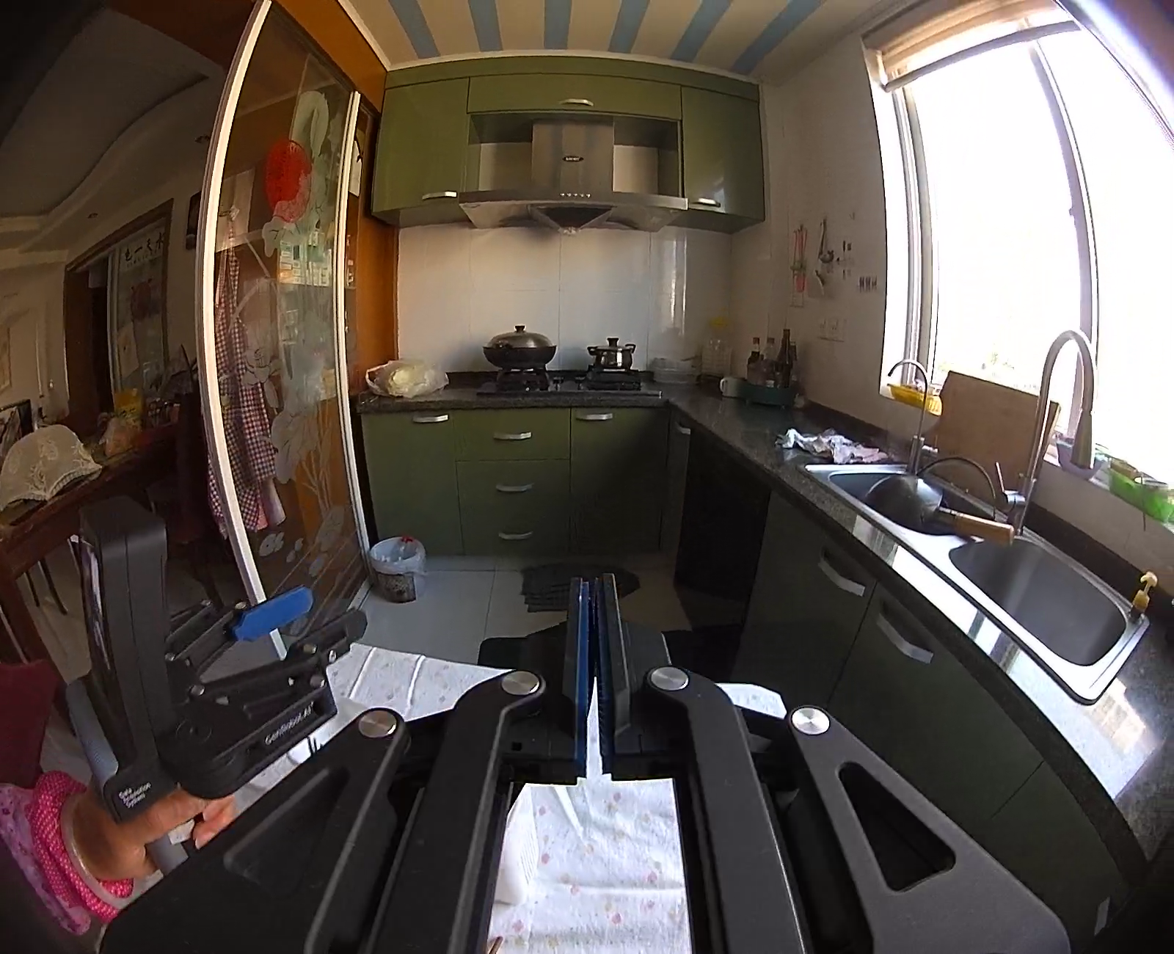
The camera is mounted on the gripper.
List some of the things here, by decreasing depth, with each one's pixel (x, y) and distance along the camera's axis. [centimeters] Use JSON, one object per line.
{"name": "stainless steel pot", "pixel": [613, 356], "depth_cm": 192.2}
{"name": "black floor mat", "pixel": [545, 587], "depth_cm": 188.3}
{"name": "black wok", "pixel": [505, 357], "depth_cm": 183.1}
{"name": "stainless steel pot", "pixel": [520, 348], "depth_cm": 180.4}
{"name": "white plastic bag", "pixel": [408, 378], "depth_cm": 172.1}
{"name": "trash bin", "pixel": [398, 563], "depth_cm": 167.3}
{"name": "stainless steel range hood", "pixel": [570, 186], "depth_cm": 163.4}
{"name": "crumpled cloth", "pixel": [841, 450], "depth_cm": 101.3}

